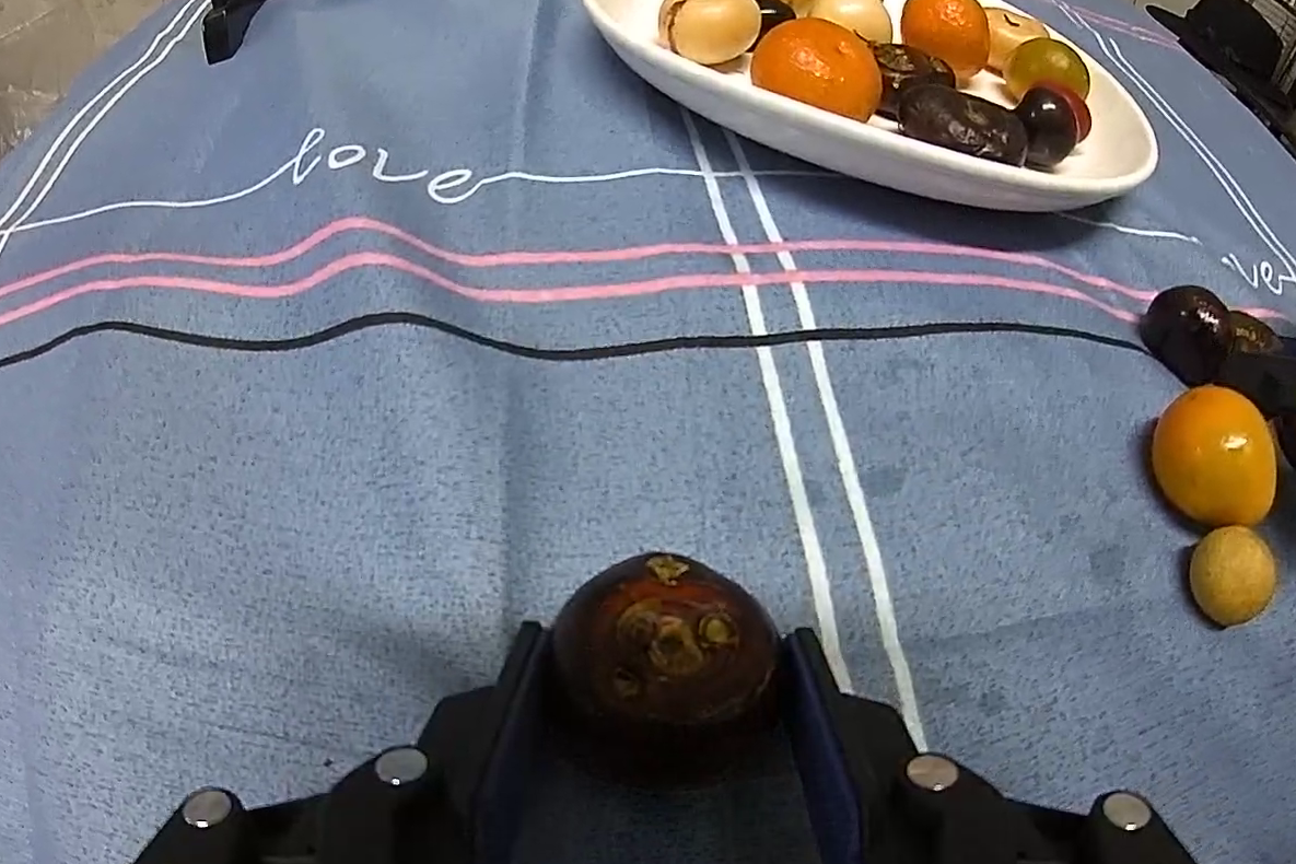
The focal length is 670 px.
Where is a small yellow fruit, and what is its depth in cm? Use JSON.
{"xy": [1232, 574], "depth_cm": 12.4}
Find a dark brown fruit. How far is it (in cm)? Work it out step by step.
Position in the image: (666, 654)
Opposite edges: (556, 669), (773, 669)
Apparent size = 773 − 556 = 217 px
Physical size ≈ 3.6 cm
Distance = focal length × physical size ÷ apparent size = 670 × 3.6 ÷ 217 = 11.1 cm
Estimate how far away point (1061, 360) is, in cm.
17.4
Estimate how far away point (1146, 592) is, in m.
0.138
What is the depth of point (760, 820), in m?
0.108
